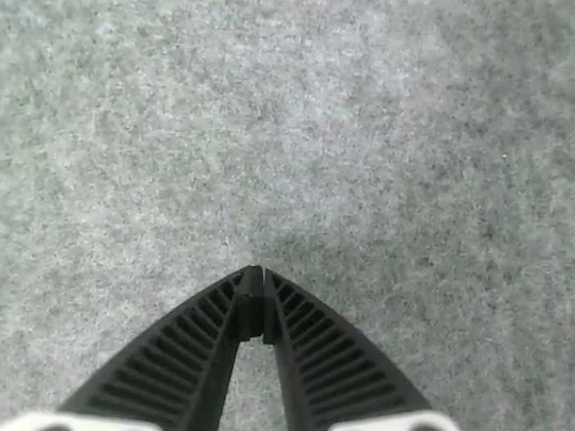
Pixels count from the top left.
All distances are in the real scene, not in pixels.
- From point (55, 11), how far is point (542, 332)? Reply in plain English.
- Approximately 179 millimeters.
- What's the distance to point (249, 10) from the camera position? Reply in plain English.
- 146 millimeters from the camera.
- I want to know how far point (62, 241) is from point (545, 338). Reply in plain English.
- Just about 145 millimeters.
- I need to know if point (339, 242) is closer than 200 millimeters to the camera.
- Yes.
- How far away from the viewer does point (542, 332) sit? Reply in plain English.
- I'd estimate 132 millimeters.
